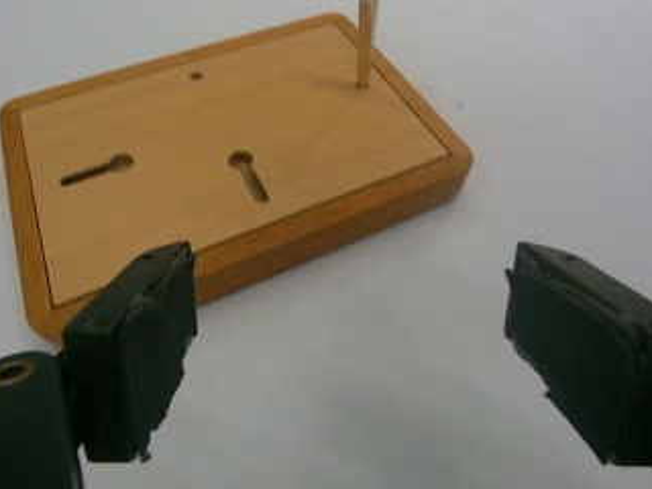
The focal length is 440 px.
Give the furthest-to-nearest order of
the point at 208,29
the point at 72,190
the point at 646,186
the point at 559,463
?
the point at 208,29 → the point at 646,186 → the point at 72,190 → the point at 559,463

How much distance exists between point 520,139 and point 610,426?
0.17 metres

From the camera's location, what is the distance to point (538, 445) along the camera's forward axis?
145 mm

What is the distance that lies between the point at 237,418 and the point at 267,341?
1.10 inches

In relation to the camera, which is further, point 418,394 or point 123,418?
point 418,394

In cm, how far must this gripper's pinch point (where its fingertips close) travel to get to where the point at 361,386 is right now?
5.8

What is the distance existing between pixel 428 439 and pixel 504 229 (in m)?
0.09

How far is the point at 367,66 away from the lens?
0.19 m

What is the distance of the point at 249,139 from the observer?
18.2 centimetres

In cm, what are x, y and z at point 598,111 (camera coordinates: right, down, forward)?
(13.9, -6.8, 22.9)

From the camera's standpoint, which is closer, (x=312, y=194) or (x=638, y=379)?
(x=638, y=379)

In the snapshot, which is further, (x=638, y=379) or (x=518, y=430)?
(x=518, y=430)

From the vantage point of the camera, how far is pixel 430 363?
157 mm

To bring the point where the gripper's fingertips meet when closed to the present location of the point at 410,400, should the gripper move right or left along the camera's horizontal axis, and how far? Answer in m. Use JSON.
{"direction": "right", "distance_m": 0.023}

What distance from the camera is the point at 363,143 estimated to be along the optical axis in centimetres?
18.2

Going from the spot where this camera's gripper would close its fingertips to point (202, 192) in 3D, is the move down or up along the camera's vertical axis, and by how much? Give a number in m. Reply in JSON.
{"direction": "up", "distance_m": 0.026}

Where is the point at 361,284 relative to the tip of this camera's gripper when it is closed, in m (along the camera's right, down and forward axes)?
(0.008, 0.009, 0.060)

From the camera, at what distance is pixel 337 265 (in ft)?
0.58

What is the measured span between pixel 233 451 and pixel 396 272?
87mm

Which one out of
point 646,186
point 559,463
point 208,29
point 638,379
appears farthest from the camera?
point 208,29

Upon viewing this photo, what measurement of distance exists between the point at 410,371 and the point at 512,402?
0.115 ft

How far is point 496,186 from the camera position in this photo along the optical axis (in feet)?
0.66

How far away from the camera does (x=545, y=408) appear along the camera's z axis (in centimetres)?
15.1

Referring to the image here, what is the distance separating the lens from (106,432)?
0.07 m

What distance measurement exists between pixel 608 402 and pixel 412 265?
4.28 inches

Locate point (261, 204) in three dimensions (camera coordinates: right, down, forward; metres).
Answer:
(-0.024, -0.015, 0.165)

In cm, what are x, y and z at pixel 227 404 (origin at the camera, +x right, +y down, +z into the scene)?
(-3.3, 5.4, 14.8)
